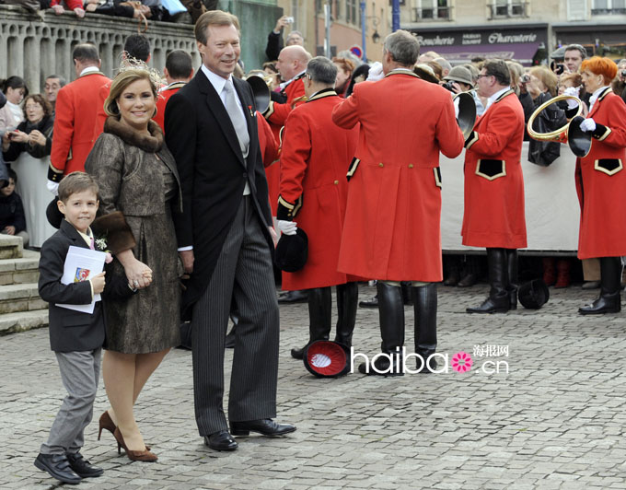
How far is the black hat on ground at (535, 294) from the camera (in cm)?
1074.2
